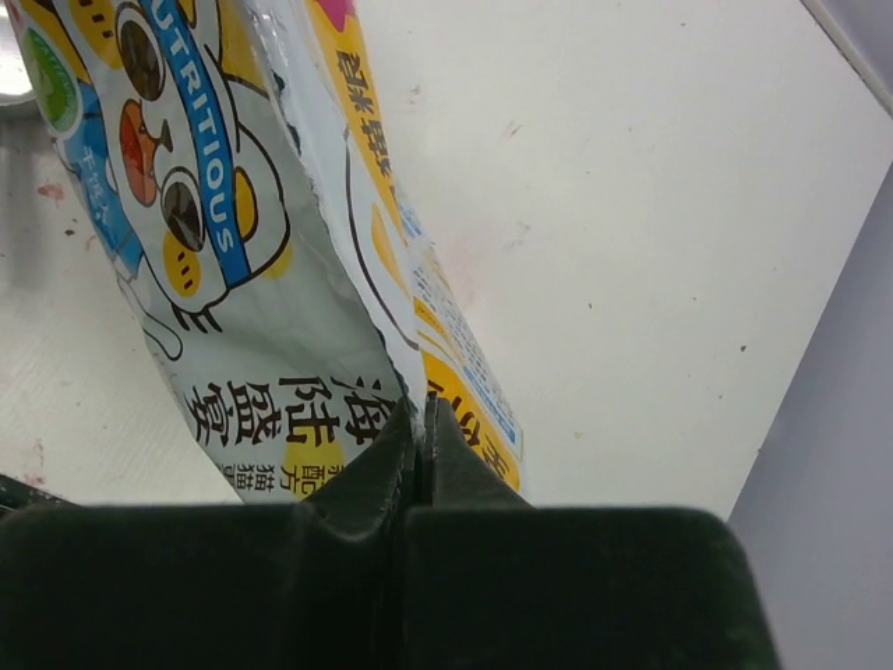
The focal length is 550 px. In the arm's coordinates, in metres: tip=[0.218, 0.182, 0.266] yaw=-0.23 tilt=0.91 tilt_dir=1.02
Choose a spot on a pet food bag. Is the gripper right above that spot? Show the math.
Pet food bag: pixel (215, 126)
Going straight down, the gripper lands at: (305, 360)
Gap right in the image ≈ -0.052 m
Gap up in the image ≈ 0.079 m
Image right, in the arm's axes = (cos(yaw), sin(yaw)) = (cos(-0.23), sin(-0.23)) = (0.974, -0.228)
Image up, in the arm's axes = (-sin(yaw), cos(yaw)) = (0.228, 0.974)
Move = gap right × image right + gap up × image up = -0.052 × (0.974, -0.228) + 0.079 × (0.228, 0.974) = (-0.033, 0.089) m
Target = tip + move = (0.218, 0.182) + (-0.033, 0.089) = (0.185, 0.271) m
Distance to move = √((-0.033)² + 0.089²) = 0.095 m
Lined up (within 0.02 m)? 0.095 ≥ 0.02, so no
